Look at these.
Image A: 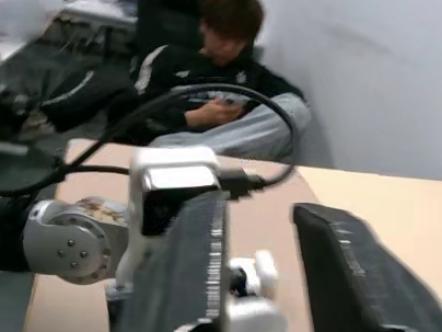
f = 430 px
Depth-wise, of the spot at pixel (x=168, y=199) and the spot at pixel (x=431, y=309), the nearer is the spot at pixel (x=431, y=309).
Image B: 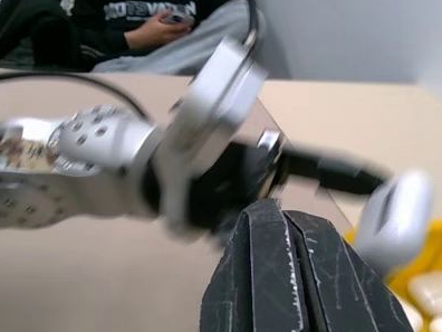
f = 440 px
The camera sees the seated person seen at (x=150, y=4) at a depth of 1322 millimeters.
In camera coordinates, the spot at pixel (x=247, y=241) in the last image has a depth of 72 millimeters.
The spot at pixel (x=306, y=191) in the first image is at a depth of 723 millimeters.
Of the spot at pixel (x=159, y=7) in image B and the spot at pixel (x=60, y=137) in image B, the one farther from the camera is the spot at pixel (x=159, y=7) in image B.
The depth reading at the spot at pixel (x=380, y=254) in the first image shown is 72 millimeters.
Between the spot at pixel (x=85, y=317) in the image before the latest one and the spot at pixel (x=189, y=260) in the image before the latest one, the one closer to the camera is the spot at pixel (x=189, y=260) in the image before the latest one.
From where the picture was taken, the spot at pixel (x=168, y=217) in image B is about 257 millimeters away.
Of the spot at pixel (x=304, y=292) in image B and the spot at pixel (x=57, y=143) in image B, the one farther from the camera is the spot at pixel (x=57, y=143) in image B.
